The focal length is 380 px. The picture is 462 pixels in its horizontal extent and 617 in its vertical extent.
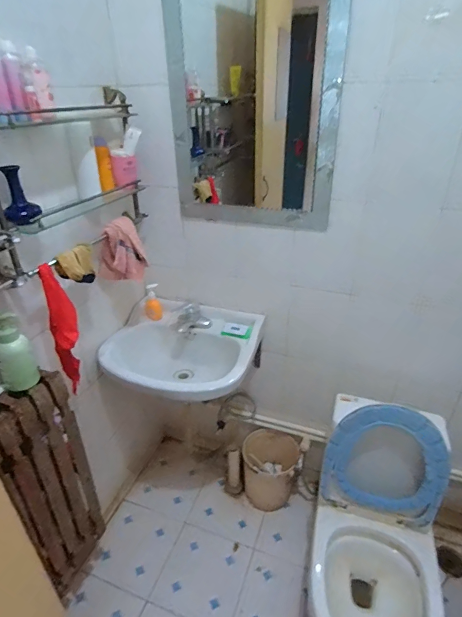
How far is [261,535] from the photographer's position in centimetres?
154.1

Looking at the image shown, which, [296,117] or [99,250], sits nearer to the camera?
[99,250]

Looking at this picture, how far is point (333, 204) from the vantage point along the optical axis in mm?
1161

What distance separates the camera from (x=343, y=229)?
1.22 meters

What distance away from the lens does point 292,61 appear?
2.22 metres

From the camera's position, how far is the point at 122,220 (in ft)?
3.85

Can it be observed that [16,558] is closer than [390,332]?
Yes

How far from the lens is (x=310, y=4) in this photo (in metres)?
2.04

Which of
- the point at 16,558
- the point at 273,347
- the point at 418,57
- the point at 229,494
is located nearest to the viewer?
the point at 16,558

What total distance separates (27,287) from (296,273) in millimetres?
843

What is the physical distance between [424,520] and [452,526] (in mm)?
608

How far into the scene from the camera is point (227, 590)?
1357 mm

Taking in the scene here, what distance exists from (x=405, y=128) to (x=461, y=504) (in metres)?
1.43

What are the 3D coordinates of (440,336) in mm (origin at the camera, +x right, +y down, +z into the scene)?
(717, 94, 1299)

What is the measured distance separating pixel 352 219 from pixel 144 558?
1.45 meters

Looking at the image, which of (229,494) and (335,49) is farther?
(229,494)

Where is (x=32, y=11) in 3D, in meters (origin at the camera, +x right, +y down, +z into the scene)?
(-0.476, -0.713, 0.912)

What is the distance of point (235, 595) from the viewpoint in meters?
1.34

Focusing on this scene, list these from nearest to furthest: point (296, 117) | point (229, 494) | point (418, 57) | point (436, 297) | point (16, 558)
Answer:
1. point (16, 558)
2. point (418, 57)
3. point (436, 297)
4. point (229, 494)
5. point (296, 117)

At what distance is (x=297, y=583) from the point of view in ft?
4.52

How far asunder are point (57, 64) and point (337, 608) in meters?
1.82

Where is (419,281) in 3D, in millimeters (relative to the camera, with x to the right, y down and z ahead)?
(636, -91, 1283)

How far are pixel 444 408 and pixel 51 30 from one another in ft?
5.38
